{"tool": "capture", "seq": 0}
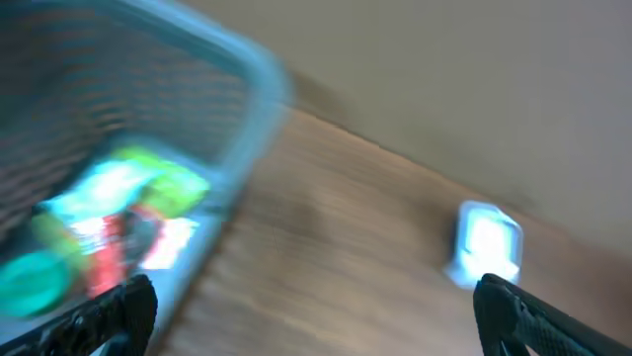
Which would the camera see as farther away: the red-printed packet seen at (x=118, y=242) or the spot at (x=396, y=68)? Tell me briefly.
I think the spot at (x=396, y=68).

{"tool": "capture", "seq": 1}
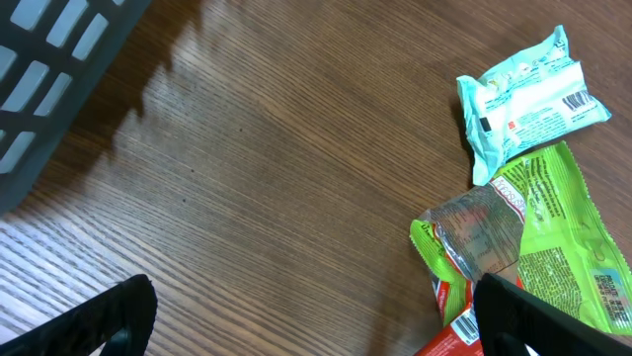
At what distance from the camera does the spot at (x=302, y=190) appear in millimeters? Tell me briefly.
The camera is 242 mm from the spot at (x=302, y=190).

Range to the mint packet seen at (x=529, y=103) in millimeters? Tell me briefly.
That's 230 mm.

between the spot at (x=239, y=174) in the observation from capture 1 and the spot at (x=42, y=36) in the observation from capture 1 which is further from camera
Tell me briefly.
The spot at (x=239, y=174) in the observation from capture 1, I'd say.

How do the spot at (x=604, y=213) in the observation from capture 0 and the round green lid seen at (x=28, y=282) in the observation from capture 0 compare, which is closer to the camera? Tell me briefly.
Going with the round green lid seen at (x=28, y=282) in the observation from capture 0.

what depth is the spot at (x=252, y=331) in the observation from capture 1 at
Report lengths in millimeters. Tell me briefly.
Roughly 239 mm from the viewpoint.

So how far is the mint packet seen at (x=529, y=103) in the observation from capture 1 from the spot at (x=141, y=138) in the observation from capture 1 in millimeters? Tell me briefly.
Around 280 mm, point to point.

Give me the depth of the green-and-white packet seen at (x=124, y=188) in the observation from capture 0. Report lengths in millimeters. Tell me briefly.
Somewhere near 462 mm.

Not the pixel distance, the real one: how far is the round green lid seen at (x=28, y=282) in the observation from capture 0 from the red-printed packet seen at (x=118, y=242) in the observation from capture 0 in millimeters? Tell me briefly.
109 mm

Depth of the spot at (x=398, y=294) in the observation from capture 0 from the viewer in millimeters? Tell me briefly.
Around 537 mm.

